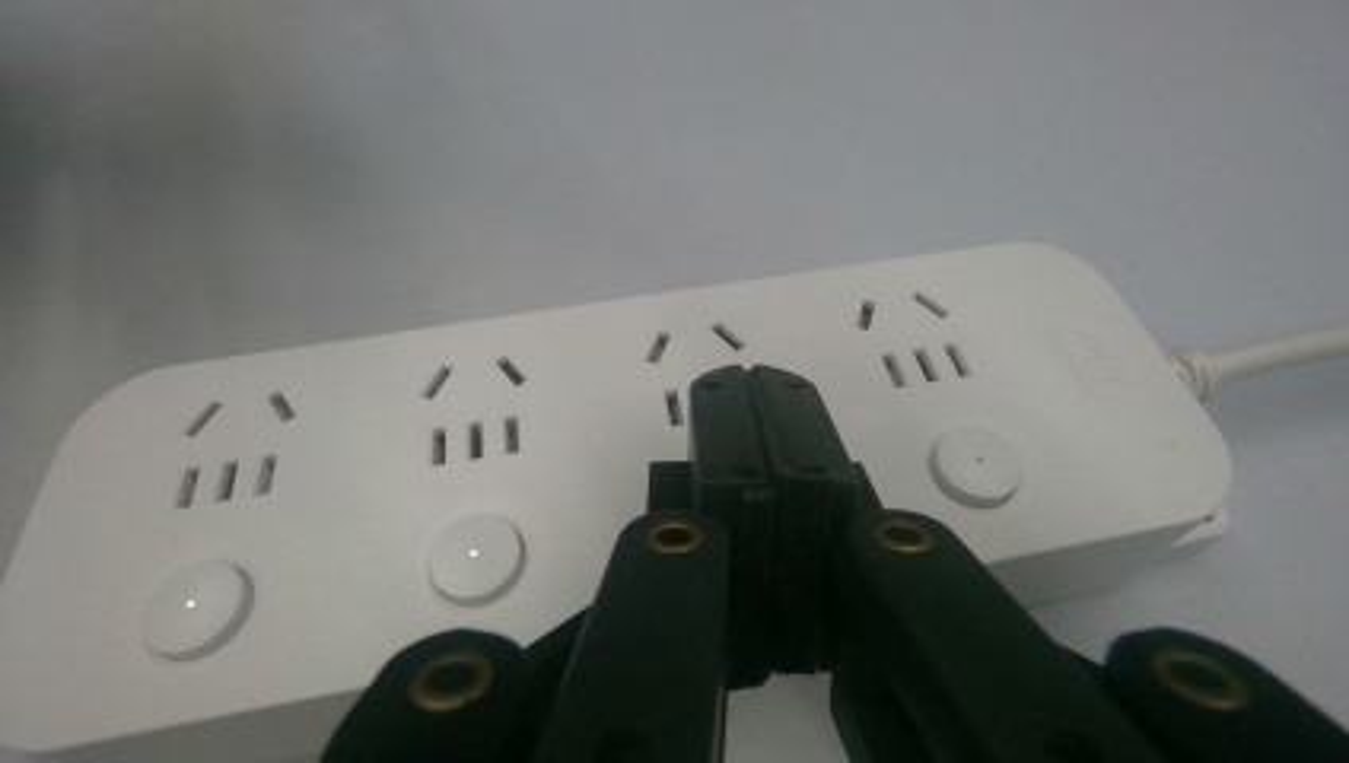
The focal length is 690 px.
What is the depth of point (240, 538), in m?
0.112
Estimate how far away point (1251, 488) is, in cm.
15.1
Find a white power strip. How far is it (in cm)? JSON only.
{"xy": [326, 500], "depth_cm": 11.7}
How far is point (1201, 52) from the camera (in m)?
0.253
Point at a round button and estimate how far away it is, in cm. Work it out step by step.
Pixel: (475, 564)
Edge pixels: (431, 561), (523, 561)
Size in pixels = 523 - 431 = 92 px
Actual size ≈ 1.5 cm
Distance from the camera = focal length × actual size / size in pixels = 690 × 1.5 / 92 = 11.2 cm
